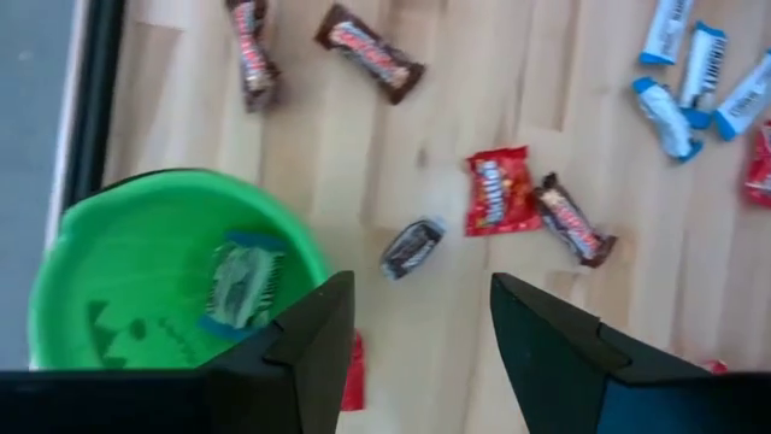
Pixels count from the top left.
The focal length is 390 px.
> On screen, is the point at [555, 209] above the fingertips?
yes
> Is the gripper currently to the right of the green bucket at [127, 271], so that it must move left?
yes
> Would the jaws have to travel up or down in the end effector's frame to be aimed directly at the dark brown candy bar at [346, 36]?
up
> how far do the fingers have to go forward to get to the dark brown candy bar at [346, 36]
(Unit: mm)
around 260 millimeters
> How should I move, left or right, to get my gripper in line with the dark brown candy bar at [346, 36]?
left
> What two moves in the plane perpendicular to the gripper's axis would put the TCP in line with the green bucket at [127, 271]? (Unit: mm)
189 millimeters left; 67 millimeters down
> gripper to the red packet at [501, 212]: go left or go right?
right
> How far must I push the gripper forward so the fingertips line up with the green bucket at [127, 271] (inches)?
around 5.4 inches
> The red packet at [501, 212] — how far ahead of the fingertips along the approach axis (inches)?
around 9.2 inches
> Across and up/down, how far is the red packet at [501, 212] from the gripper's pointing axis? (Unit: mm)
89 millimeters right; 57 millimeters down
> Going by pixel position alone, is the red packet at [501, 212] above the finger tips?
yes
